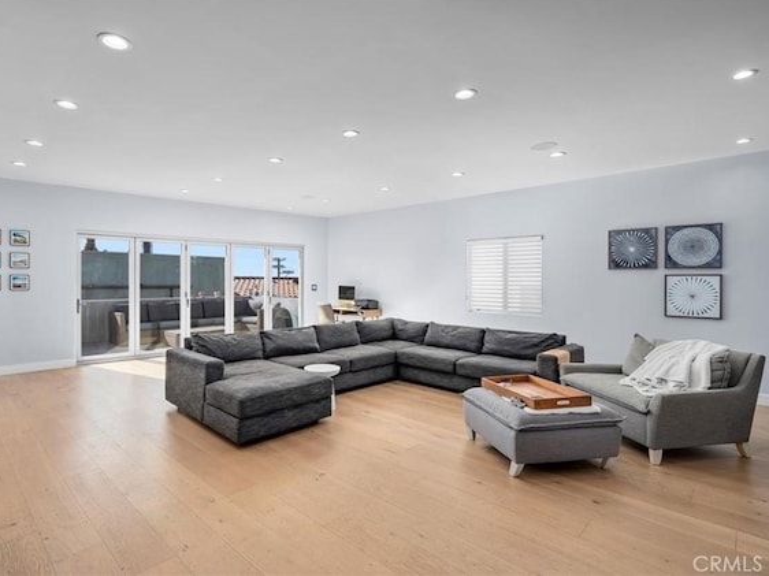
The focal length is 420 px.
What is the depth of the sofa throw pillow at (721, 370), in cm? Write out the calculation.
Endpoints: (721, 353), (720, 388)
Physical span ~ 27.0 cm
Apparent span = sqrt((721 - 720)**2 + (388 - 353)**2) = 35 px
Depth = focal length * physical span / apparent span = 420 * 27.0 / 35 = 324.0 cm
